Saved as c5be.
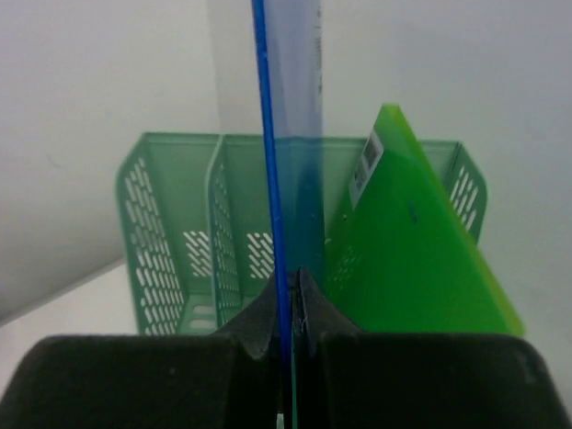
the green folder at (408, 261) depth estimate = 9.5 inches.
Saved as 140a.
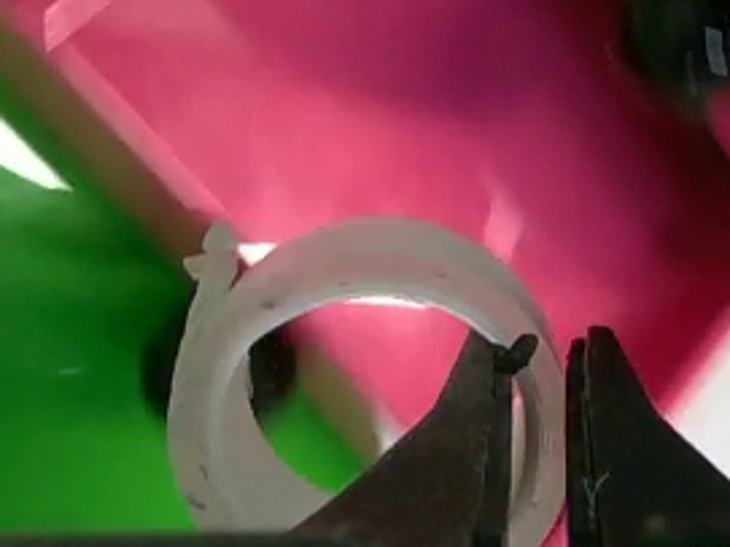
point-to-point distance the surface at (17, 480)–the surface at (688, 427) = 7.2 inches.
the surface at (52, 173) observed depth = 9.1 inches.
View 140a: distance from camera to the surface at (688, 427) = 12.2 inches.
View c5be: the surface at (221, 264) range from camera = 14.2 inches.
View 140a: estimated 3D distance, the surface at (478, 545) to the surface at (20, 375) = 6.8 inches.
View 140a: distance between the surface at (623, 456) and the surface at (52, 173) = 6.6 inches.
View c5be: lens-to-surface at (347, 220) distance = 14.6 inches.
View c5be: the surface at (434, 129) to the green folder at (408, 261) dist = 8.9 inches.
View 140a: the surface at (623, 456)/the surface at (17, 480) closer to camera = The surface at (623, 456).
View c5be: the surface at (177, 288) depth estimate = 18.3 inches.
